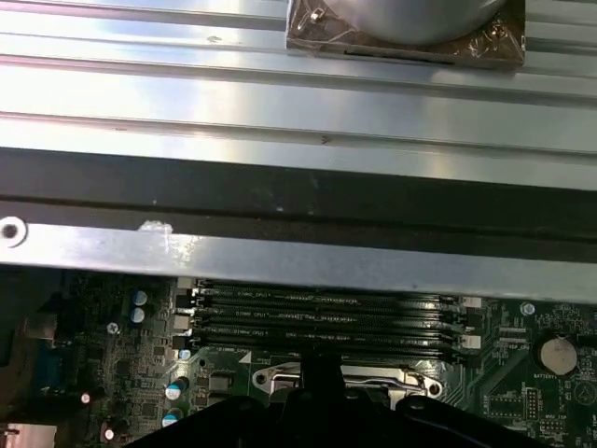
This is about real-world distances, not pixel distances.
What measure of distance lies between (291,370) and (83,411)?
10.9cm

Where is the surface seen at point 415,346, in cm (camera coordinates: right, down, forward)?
(6.5, 6.4, 20.1)

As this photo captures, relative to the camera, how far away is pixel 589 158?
0.808ft

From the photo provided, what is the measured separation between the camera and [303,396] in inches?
4.53

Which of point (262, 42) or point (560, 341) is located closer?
point (560, 341)

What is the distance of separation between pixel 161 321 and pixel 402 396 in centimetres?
13.5

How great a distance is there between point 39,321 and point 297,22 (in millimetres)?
227

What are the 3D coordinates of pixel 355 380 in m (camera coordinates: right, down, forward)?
(0.032, 0.081, 0.196)

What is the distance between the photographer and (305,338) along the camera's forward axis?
200 mm

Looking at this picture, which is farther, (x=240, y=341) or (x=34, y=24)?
(x=34, y=24)

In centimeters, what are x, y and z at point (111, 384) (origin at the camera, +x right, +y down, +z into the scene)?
(-9.9, 8.3, 19.6)

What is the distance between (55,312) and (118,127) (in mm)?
123

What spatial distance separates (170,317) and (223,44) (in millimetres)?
181

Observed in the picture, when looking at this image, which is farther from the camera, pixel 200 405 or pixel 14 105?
pixel 14 105

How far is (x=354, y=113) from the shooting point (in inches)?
9.70

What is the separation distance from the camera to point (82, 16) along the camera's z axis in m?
0.25

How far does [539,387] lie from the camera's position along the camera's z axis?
20.1 centimetres

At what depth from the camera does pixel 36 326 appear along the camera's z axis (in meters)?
0.17

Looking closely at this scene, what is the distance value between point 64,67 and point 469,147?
10.82 inches

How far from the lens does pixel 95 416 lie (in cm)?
19.4

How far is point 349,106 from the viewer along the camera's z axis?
0.25 meters
